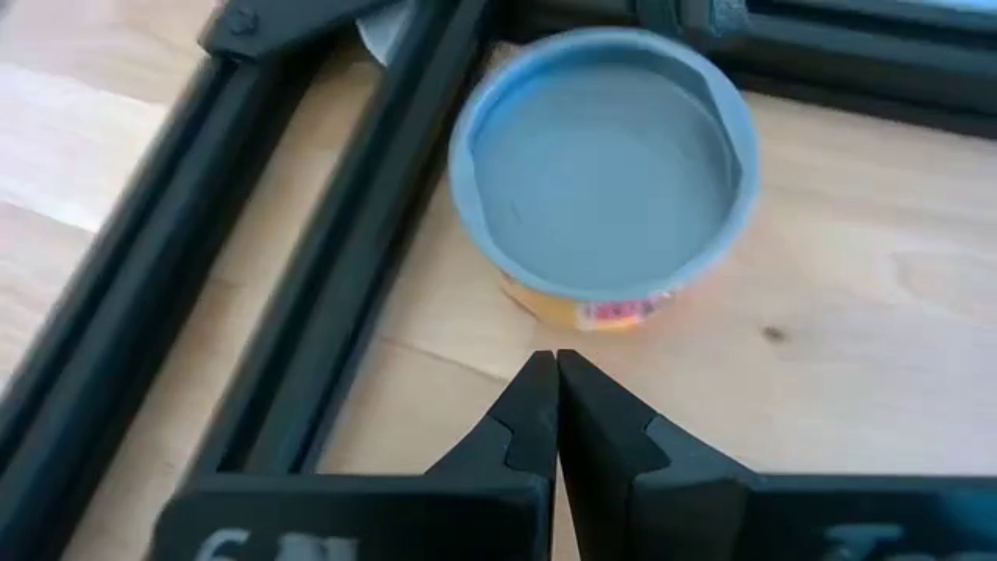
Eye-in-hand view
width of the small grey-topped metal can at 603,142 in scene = 6.4 centimetres
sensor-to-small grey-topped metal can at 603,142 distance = 11.0 centimetres
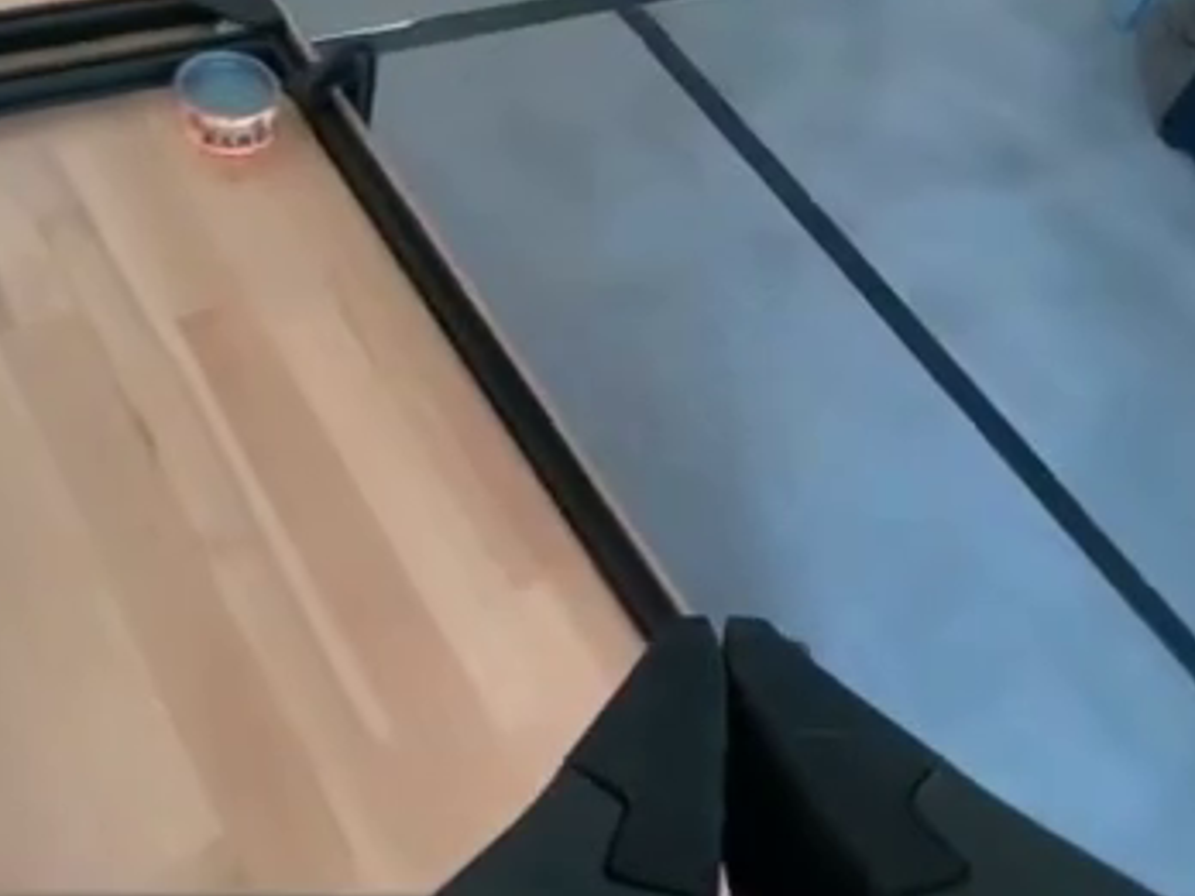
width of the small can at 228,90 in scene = 6.1 centimetres
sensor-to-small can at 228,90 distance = 73.1 centimetres
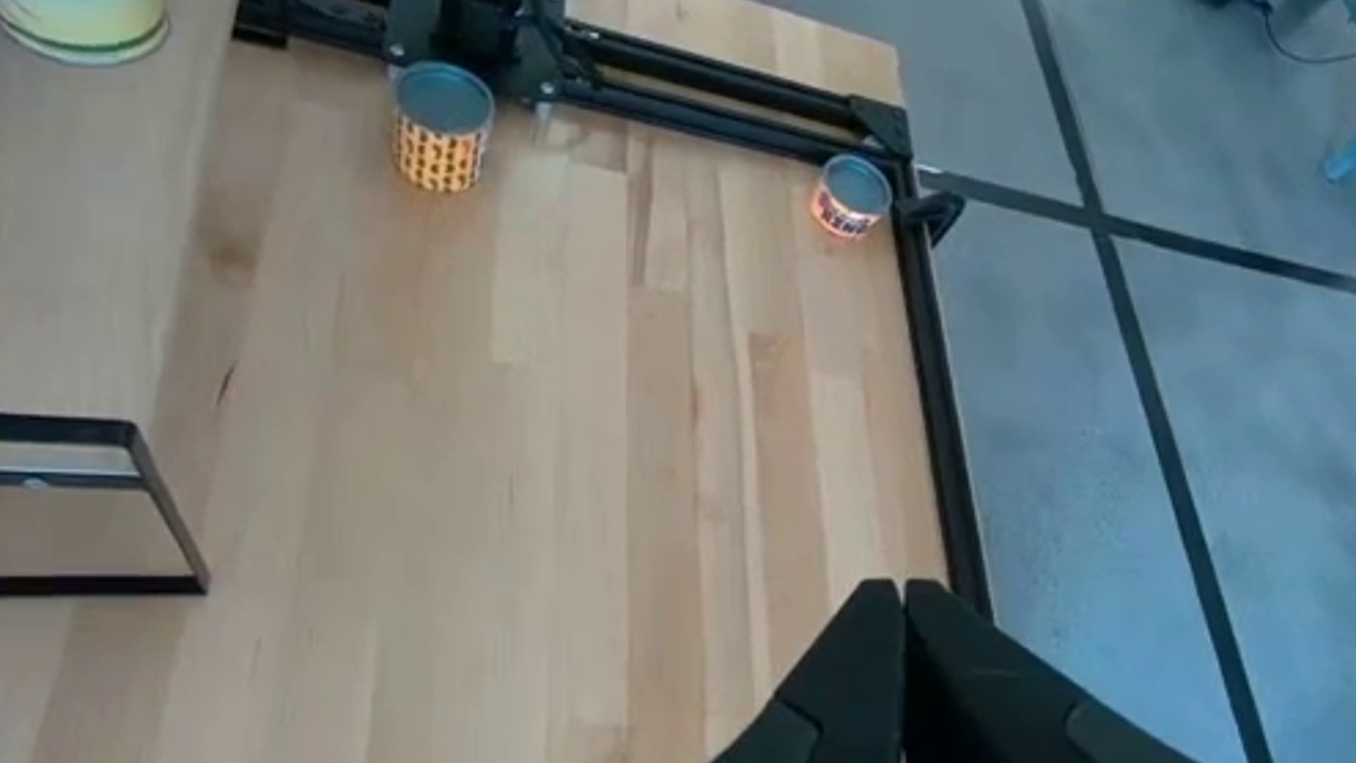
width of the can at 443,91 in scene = 6.0 centimetres
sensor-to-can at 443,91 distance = 60.2 centimetres
